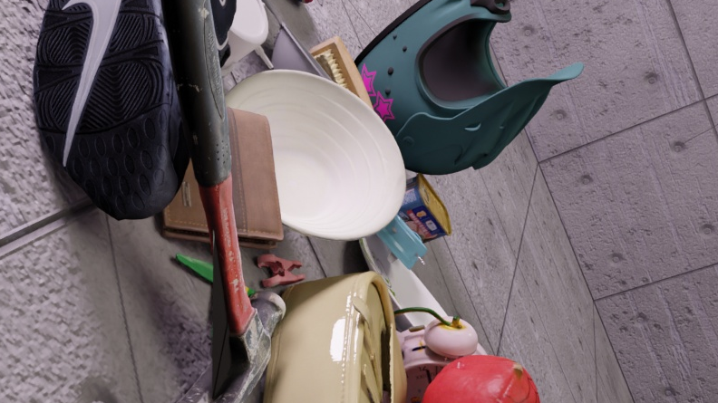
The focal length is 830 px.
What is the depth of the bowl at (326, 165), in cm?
72.9
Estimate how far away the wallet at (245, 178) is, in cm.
62.9
